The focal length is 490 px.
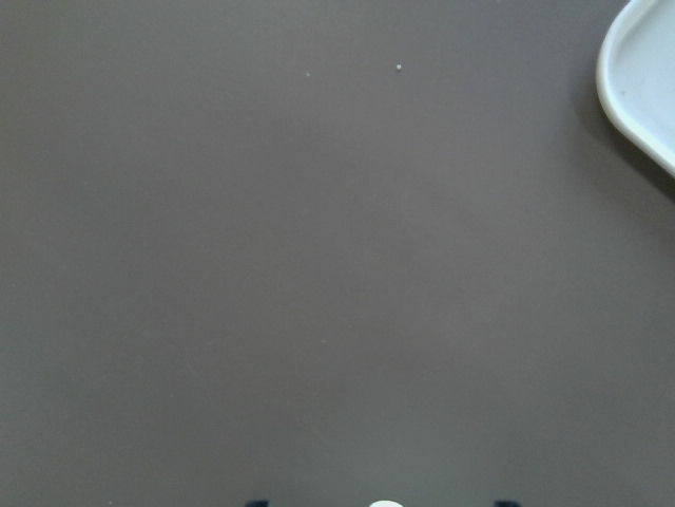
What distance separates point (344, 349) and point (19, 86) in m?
0.22

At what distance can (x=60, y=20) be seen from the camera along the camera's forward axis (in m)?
0.25

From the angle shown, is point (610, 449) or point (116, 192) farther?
point (116, 192)

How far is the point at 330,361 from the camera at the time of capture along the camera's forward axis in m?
0.24

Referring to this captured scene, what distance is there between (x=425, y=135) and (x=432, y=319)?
0.09 metres

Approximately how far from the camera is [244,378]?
245mm

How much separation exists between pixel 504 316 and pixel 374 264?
6.3cm

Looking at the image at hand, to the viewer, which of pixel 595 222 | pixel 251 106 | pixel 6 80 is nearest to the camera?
pixel 595 222

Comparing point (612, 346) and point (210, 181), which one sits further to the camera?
point (210, 181)

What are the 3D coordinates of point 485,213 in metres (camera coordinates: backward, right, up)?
(-0.220, 0.066, 0.017)

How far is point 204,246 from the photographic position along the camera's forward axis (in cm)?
24.5

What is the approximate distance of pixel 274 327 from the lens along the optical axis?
0.24 metres

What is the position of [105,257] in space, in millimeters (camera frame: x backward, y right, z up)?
(-254, -121, -3)

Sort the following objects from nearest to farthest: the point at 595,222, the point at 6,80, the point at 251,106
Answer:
the point at 595,222 < the point at 251,106 < the point at 6,80

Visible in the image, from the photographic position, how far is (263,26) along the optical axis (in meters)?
0.23

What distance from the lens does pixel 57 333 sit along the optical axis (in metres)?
0.26

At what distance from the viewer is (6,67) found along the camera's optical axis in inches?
10.10

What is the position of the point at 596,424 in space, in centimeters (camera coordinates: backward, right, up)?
(-21.8, 11.5, -7.7)

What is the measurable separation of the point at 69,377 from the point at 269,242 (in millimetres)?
135

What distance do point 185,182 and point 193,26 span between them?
7.6 centimetres

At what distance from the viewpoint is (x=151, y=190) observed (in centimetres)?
24.7

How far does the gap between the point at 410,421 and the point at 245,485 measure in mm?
92
